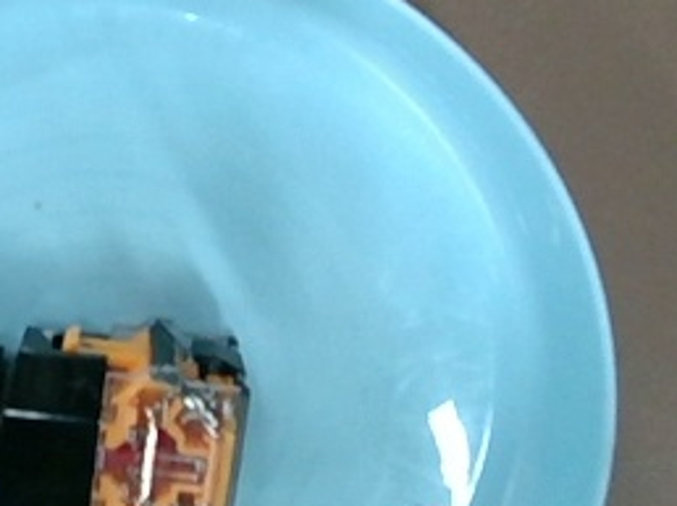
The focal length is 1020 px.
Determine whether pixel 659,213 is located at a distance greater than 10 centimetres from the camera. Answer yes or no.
yes
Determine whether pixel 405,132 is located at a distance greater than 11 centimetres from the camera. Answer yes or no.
yes
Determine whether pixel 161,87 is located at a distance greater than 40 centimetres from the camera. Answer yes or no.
no
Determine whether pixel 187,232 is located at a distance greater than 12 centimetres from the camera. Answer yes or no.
yes
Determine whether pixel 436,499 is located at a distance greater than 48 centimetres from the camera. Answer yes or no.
no
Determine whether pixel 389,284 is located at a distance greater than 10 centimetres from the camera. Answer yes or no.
yes
